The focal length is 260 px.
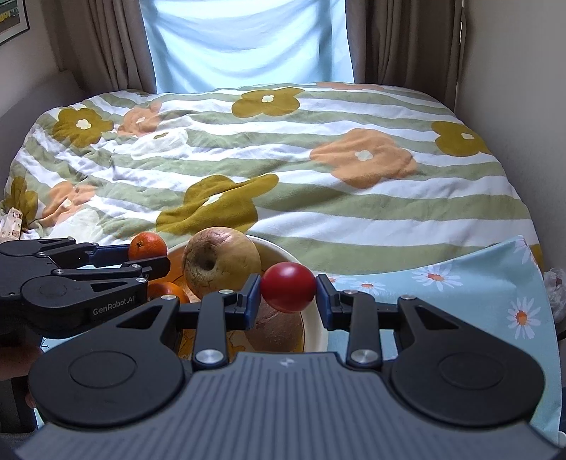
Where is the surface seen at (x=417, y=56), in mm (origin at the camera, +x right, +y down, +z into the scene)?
(626, -768, 970)

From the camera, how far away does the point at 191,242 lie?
0.724 ft

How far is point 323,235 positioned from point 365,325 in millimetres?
452

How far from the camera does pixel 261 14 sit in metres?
1.033

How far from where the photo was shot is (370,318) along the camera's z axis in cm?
7.6

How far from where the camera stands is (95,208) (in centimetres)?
65.0

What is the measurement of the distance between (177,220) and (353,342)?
590 mm

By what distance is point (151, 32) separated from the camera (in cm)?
106.0

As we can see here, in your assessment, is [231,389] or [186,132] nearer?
[231,389]

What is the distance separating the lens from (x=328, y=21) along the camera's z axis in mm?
1043

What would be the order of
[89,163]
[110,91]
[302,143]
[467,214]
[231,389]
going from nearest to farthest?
[231,389] → [467,214] → [302,143] → [89,163] → [110,91]

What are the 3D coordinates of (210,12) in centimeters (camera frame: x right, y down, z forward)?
(-38.8, -105.5, 101.8)

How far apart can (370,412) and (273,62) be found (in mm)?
1459

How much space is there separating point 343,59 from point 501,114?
2.773 ft

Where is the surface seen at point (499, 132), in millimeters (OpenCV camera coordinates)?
(816, -323, 720)

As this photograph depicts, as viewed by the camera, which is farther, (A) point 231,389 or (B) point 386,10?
(B) point 386,10

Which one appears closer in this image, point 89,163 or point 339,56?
point 89,163

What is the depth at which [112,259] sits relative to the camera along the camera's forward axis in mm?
195

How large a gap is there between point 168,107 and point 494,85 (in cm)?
133.6

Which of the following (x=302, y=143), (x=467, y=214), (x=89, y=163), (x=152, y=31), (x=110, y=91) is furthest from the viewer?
(x=110, y=91)

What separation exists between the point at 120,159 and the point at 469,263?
1.018 metres

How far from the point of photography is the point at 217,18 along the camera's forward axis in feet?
3.423

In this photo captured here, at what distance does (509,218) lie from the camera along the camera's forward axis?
447mm
